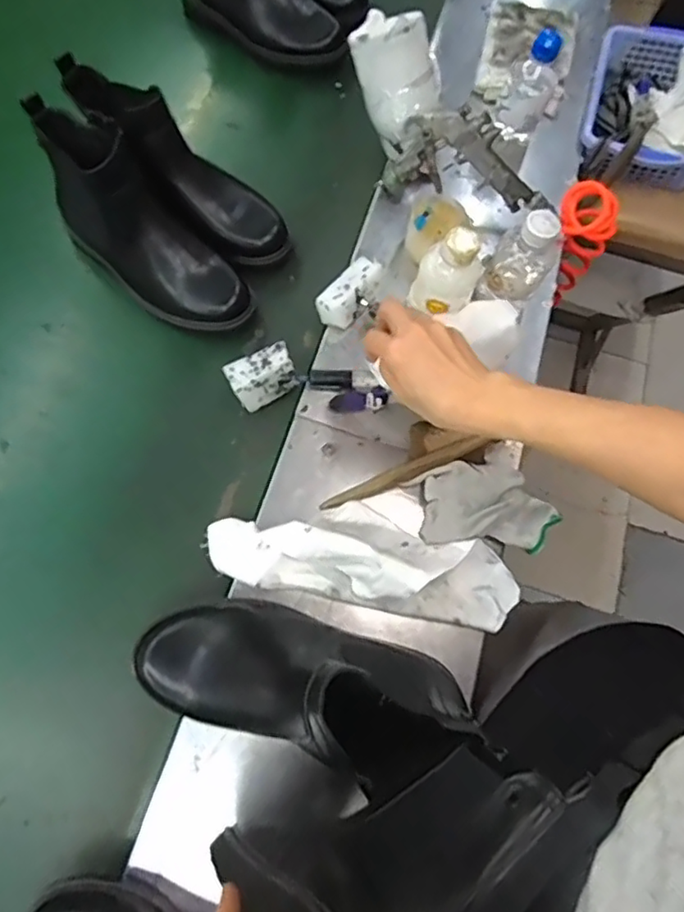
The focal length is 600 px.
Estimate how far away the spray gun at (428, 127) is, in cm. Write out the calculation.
Edge pixels: (376, 10), (513, 211)
Physical size ≈ 27.7 cm
Apparent size = √((513 − 376)² + (211 − 10)²) = 243 px
Distance from the camera = focal length × physical size / apparent size = 600 × 27.7 / 243 = 68.4 cm
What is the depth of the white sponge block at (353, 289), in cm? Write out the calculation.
Edge pixels: (372, 260), (323, 325)
Physical size ≈ 8.6 cm
Apparent size = √((372 − 323)² + (325 − 260)²) = 81 px
Distance from the camera = focal length × physical size / apparent size = 600 × 8.6 / 81 = 63.7 cm
